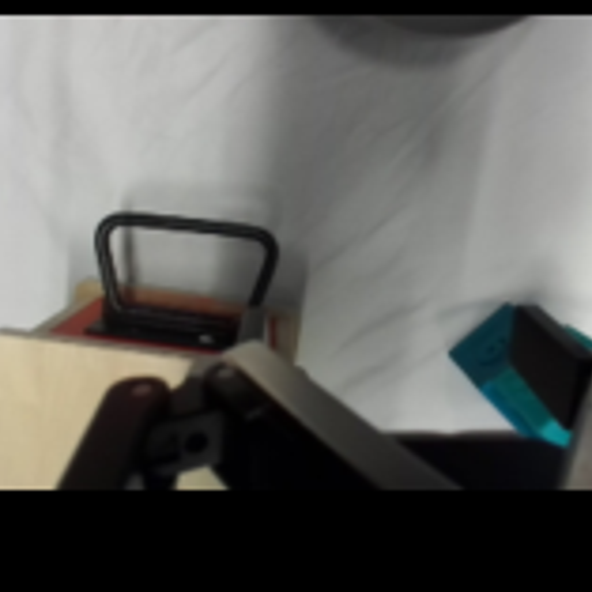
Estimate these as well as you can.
Find the distance between the white worktop located at [405, 152] and the camera.
Answer:
The camera sees the white worktop located at [405, 152] at a depth of 298 mm.
How far off is the small orange-brown wooden drawer located at [160, 314] from whoever took this picture?
Answer:
The small orange-brown wooden drawer located at [160, 314] appears at a camera distance of 299 mm.
distance from the white worktop located at [405, 152] to the small orange-brown wooden drawer located at [160, 314]?
Answer:
Between the white worktop located at [405, 152] and the small orange-brown wooden drawer located at [160, 314], the distance is 194 mm.
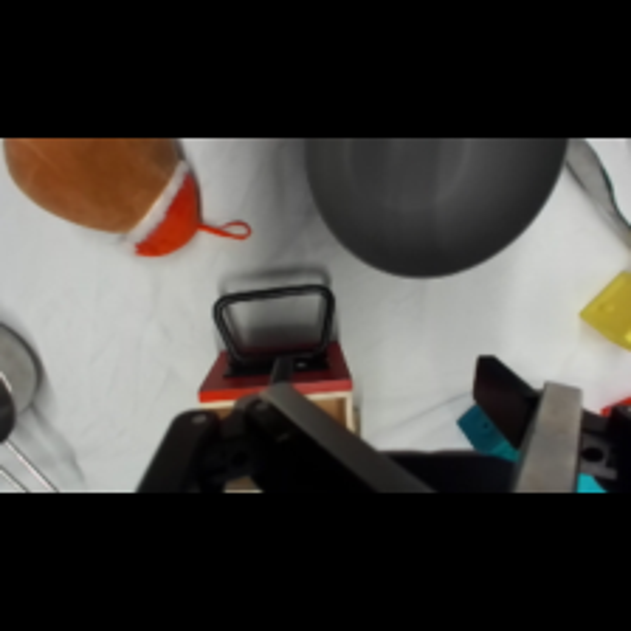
Find the distance between the grey bowl located at [429, 198] and the camera.
Answer:
The camera sees the grey bowl located at [429, 198] at a depth of 294 mm.
How far off is the spot at pixel [561, 373] from whoever took this picture?
Answer:
The spot at pixel [561, 373] appears at a camera distance of 372 mm.
distance from the grey bowl located at [429, 198] to the orange-brown cloth located at [105, 181]?
Answer:
Between the grey bowl located at [429, 198] and the orange-brown cloth located at [105, 181], the distance is 244 mm.
